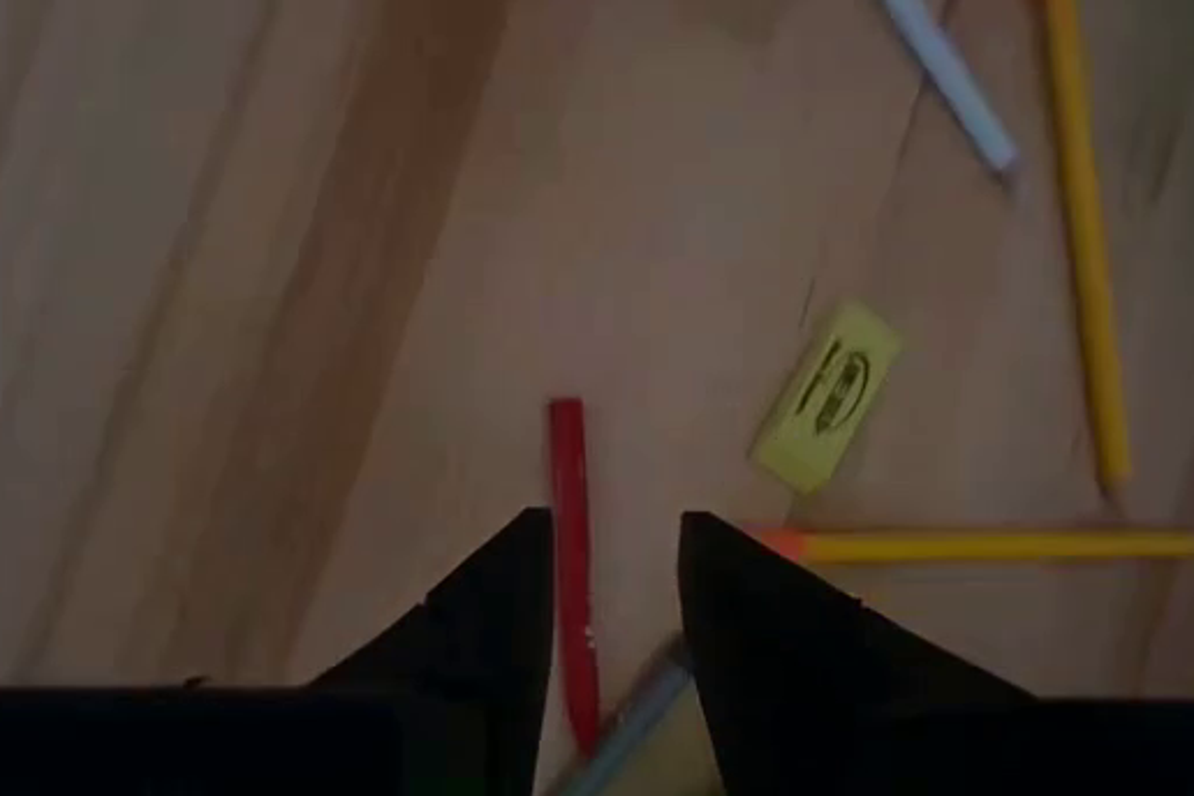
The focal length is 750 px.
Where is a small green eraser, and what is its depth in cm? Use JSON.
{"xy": [831, 389], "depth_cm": 19.6}
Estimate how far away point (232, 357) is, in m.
0.162
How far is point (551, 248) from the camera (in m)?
0.180
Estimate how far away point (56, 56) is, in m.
0.151
